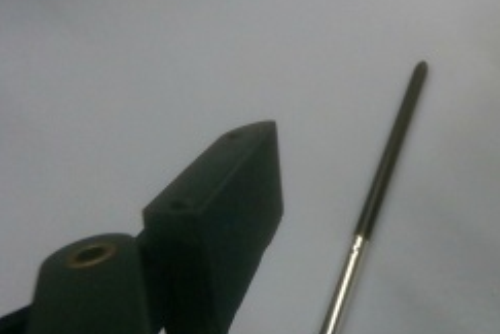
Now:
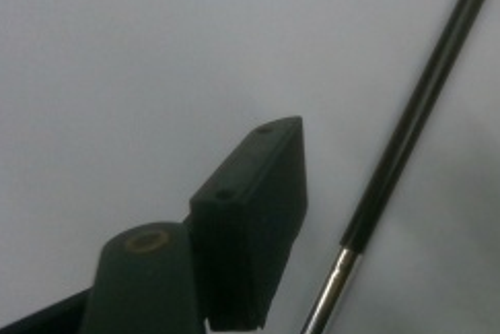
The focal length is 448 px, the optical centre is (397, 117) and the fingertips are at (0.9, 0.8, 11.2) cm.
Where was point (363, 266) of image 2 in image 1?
[371, 252]
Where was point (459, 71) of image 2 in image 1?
[414, 129]
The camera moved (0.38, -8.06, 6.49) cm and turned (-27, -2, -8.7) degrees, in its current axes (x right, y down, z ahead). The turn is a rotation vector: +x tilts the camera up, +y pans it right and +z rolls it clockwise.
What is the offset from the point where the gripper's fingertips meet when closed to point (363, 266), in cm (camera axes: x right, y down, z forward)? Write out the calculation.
In image 1: (371, 252)
Lens distortion: small
Without the rotation = (371, 252) rotated by (27, 2, 8.7) degrees = (384, 33)
Parallax in y = 33 - 266 = -233 px
Pixels from centre = 33 - 117 = -84 px
Depth = (focal length × move down - pixels from centre × move ahead) / parallax = (448 × (-8.06) - (-84) × 6.49) / (-233) = (-3610.88 - (-545.16)) / (-233) = -3065.72 / (-233) = 13.2 cm
Right of the camera = (x - centre x) × depth / focal length = (363 - 397) × 13.2 / 448 = -1.0 cm
Down from the camera = (y - centre y) × depth / focal length = (266 - 117) × 13.2 / 448 = 4.4 cm
From the fingertips = (right, down, depth) - fingertips = (-1.0, 4.4, 13.2) - (0.9, 0.8, 11.2) = (-1.9, 3.6, 2.0) cm
Would closing now pinch that exact spot? no
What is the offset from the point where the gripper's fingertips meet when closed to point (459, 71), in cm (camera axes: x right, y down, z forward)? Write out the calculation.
In image 1: (414, 129)
Lens distortion: small
Without the rotation = (414, 129) rotated by (27, 2, 8.7) degrees = (448, -91)
Parallax in y = -91 - 71 = -162 px
Pixels from centre = -91 - 117 = -208 px
Depth = (focal length × move down - pixels from centre × move ahead) / parallax = (448 × (-8.06) - (-208) × 6.49) / (-162) = (-3610.88 - (-1349.92)) / (-162) = -2260.96 / (-162) = 14.0 cm
Right of the camera = (x - centre x) × depth / focal length = (459 - 397) × 14.0 / 448 = 1.9 cm
Down from the camera = (y - centre y) × depth / focal length = (71 - 117) × 14.0 / 448 = -1.4 cm
From the fingertips = (right, down, depth) - fingertips = (1.9, -1.4, 14.0) - (0.9, 0.8, 11.2) = (1.0, -2.2, 2.8) cm
Would closing now pinch that exact spot? no
